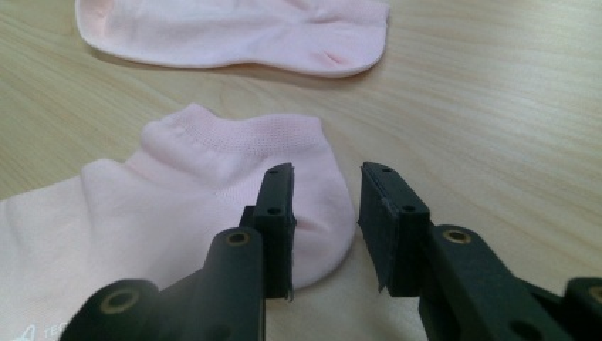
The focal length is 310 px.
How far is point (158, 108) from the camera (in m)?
0.16
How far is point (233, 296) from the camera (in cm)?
5.2
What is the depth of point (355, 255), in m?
0.11
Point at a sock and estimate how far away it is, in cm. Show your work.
Position in the image: (318, 39)
Edge pixels: (84, 39), (384, 39)
Size in pixels = 384 - 84 = 300 px
True size ≈ 18.3 cm
Distance = focal length · true size / size in pixels = 310 · 18.3 / 300 = 18.9 cm
